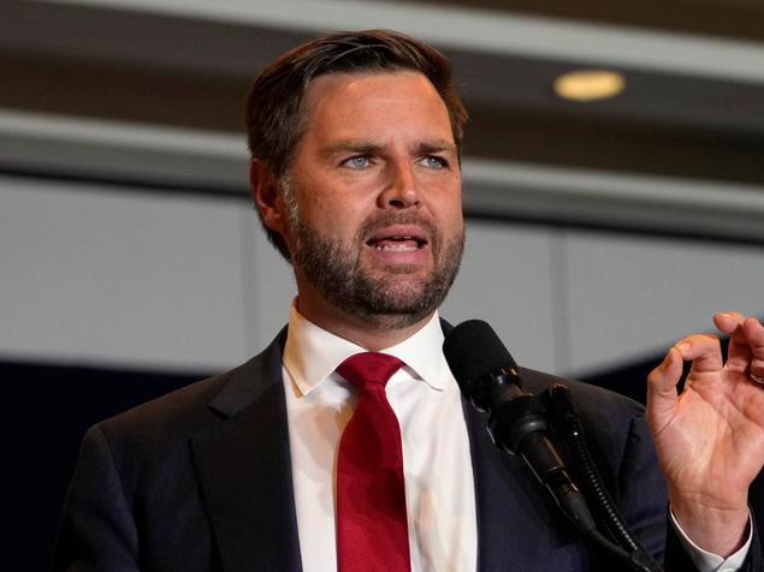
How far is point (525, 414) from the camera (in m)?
3.326
